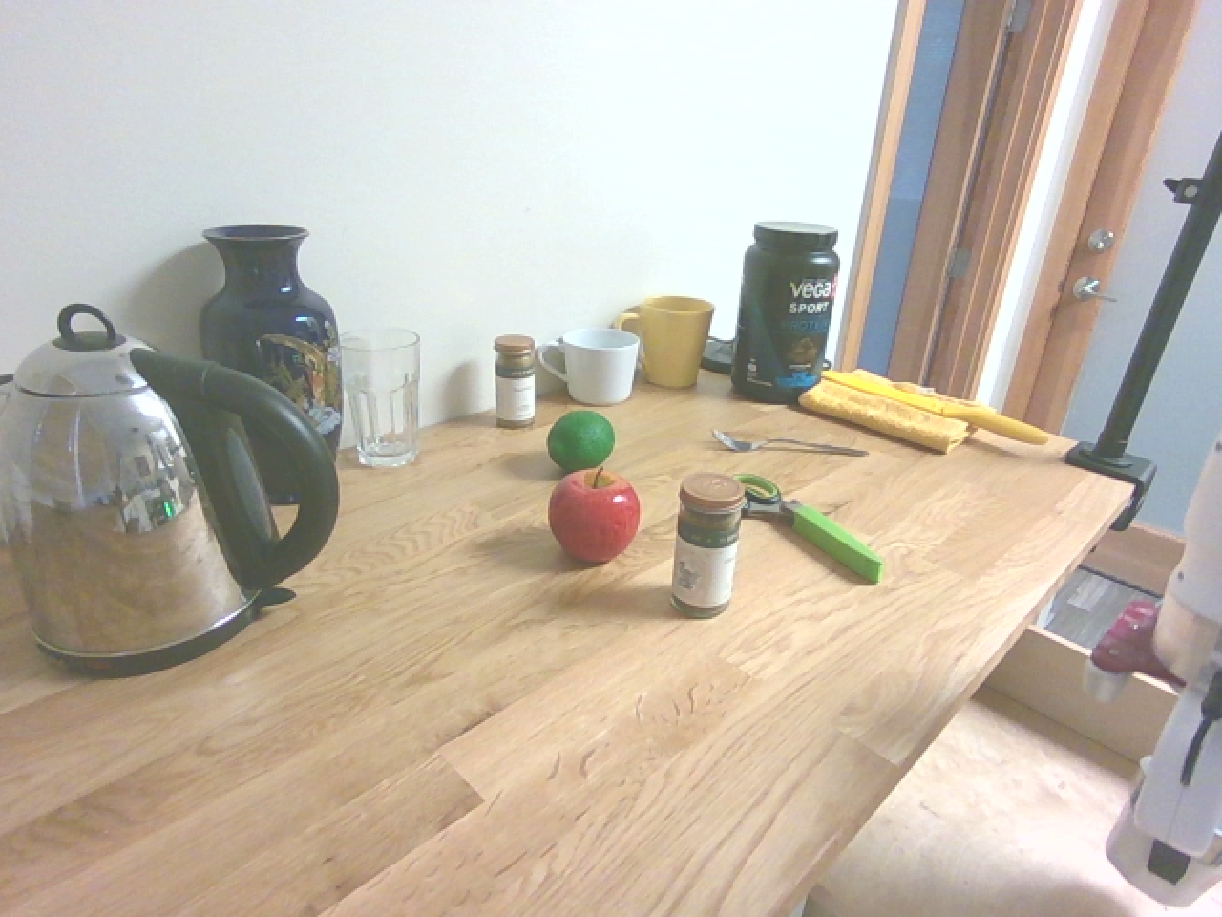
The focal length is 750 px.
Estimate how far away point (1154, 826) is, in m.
0.440
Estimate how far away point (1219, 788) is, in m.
0.414
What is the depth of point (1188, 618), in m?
0.457
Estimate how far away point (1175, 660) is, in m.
0.468
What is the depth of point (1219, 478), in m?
0.434
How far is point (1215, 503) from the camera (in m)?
0.436
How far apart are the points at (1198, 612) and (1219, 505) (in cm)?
7.1
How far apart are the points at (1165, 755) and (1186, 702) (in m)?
0.040
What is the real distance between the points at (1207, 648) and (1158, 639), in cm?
3.9
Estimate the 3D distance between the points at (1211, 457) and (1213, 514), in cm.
3.5
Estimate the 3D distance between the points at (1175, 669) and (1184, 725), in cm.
4.9
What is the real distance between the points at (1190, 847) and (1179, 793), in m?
0.032
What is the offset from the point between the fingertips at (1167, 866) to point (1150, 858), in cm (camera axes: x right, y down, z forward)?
-1.3, -0.6, -0.1
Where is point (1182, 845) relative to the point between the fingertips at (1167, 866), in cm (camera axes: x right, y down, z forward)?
-7.0, -7.0, -10.5
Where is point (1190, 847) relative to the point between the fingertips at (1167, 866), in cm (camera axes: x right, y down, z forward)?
-6.7, -7.0, -10.8
